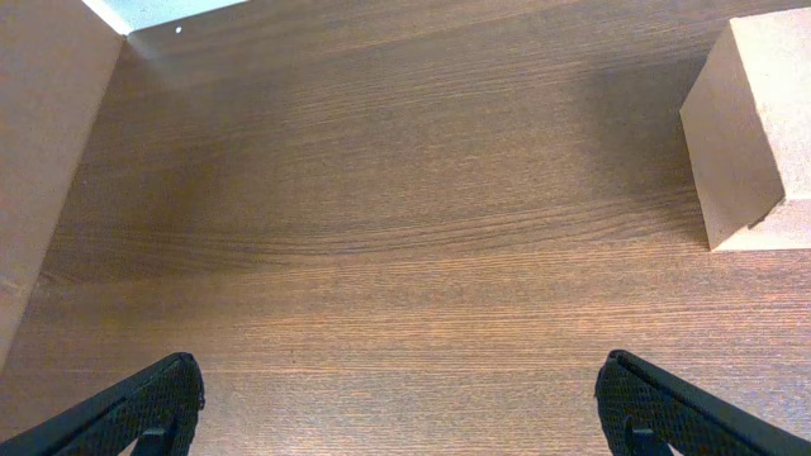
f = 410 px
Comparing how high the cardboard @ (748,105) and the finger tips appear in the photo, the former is higher.
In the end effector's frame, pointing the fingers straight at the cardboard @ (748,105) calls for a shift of 0.213 meters right and 0.030 meters up.
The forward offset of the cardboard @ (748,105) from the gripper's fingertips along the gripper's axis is 0.192 meters.
